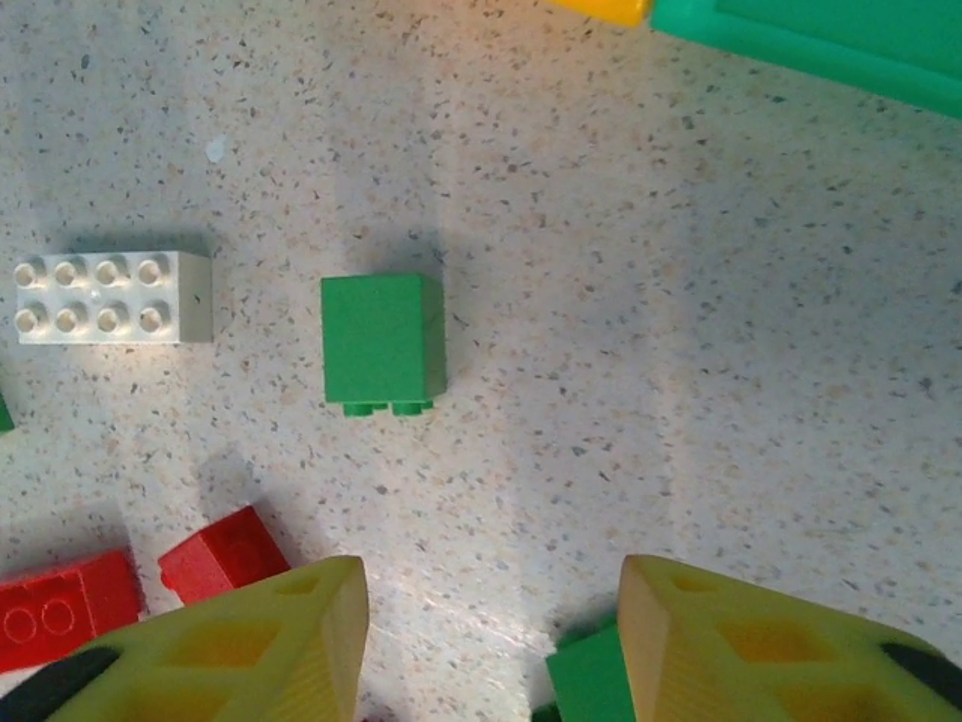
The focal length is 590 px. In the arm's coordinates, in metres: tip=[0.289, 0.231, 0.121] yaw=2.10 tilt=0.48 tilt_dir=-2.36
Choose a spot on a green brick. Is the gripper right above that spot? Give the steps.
Green brick: at (384, 340)
Spot straight below the gripper: (532, 468)
Gap right in the image ≈ -0.042 m
Gap up in the image ≈ 0.043 m
Image right, in the arm's axes = (cos(yaw), sin(yaw)) = (cos(2.10), sin(2.10)) = (-0.505, 0.863)
Image up, in the arm's axes = (-sin(yaw), cos(yaw)) = (-0.863, -0.505)
Move = gap right × image right + gap up × image up = -0.042 × (-0.505, 0.863) + 0.043 × (-0.863, -0.505) = (-0.016, -0.058) m
New position = tip + move = (0.289, 0.231) + (-0.016, -0.058) = (0.273, 0.173) m
Distance to move = √((-0.016)² + (-0.058)²) = 0.060 m
Lined up (within 0.02 m)? 0.060 ≥ 0.02, so no
